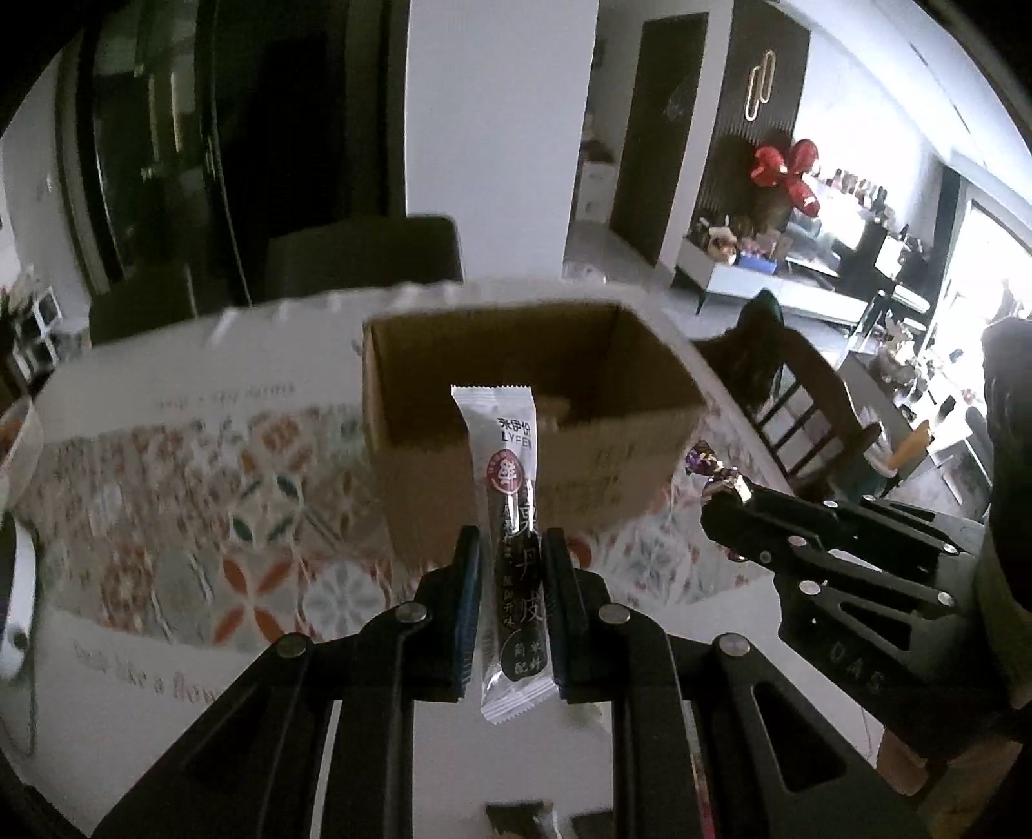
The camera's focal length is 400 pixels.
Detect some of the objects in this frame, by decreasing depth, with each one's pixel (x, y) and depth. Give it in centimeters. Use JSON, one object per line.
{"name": "red balloon", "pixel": [770, 168], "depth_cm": 161.6}
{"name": "red balloon", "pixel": [802, 197], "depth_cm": 157.0}
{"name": "dark chair", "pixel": [742, 357], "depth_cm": 66.5}
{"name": "dark chair", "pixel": [369, 251], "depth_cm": 61.4}
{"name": "wooden chair", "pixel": [831, 405], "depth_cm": 47.5}
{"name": "cardboard box", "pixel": [636, 408], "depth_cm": 35.4}
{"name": "black snack wrapper", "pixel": [520, 616], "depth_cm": 11.1}

